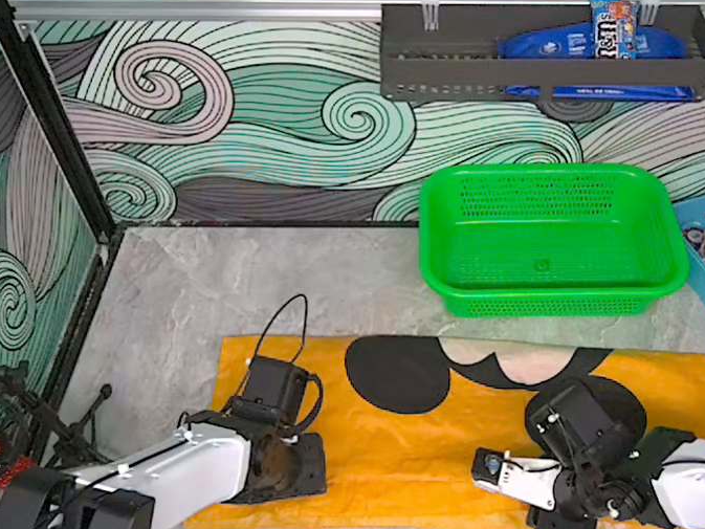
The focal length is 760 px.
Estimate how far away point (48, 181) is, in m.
1.118
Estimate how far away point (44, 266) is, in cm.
110.6
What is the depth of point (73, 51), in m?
1.040
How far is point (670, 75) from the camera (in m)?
0.920
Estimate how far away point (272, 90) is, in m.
1.097
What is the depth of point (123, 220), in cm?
126.5
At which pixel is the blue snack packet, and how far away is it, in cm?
(615, 29), 91.5 cm
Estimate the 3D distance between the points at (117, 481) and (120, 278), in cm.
72.3
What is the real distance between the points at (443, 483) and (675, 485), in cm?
37.5
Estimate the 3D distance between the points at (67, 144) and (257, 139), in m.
0.274
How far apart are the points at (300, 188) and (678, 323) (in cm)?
62.4
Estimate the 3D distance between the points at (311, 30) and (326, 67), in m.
0.060
